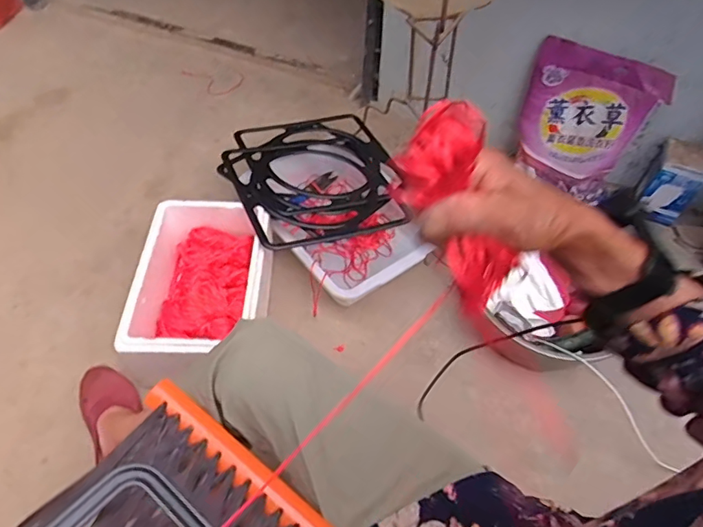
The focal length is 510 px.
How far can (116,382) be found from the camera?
2.865ft

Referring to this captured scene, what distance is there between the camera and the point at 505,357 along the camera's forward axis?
979 mm

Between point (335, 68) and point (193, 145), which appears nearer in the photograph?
point (193, 145)

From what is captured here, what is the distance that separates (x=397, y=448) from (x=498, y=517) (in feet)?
0.371

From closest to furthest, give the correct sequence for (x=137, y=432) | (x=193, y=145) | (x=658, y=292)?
(x=658, y=292) → (x=137, y=432) → (x=193, y=145)

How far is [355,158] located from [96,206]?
2.065 ft

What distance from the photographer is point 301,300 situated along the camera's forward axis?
1049 mm

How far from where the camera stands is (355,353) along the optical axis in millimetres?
988

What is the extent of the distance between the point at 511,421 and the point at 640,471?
217mm

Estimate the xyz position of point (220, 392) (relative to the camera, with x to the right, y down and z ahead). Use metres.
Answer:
(-0.144, 0.142, 0.556)

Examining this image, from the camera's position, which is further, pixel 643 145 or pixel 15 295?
pixel 643 145

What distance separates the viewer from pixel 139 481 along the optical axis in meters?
0.402

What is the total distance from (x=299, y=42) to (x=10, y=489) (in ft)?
4.515

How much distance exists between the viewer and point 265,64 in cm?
156.4

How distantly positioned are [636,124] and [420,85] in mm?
481

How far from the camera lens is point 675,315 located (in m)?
0.369

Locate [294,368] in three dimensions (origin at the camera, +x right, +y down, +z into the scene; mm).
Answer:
(-62, 113, 545)

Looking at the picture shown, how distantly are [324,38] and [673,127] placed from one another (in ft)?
3.288

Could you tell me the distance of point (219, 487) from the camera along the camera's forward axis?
1.720 feet

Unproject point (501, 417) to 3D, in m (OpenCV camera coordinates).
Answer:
(0.274, 0.282, 0.927)

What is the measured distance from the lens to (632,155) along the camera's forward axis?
119.7 cm

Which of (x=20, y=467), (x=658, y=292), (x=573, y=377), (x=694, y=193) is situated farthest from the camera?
(x=694, y=193)

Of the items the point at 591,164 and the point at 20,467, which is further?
the point at 591,164
